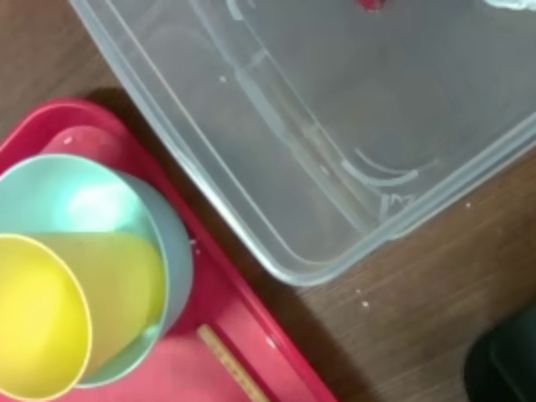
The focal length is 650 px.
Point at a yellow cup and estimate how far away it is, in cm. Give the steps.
Pixel: (57, 297)
Edges: (58, 235), (58, 395)
Size in the image = 395 - 235 = 160 px
Physical size ≈ 7.2 cm
Distance = focal length × physical size / size in the image = 650 × 7.2 / 160 = 29.2 cm
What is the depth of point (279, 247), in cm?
23.8
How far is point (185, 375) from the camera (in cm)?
37.1
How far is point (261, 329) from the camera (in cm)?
35.4
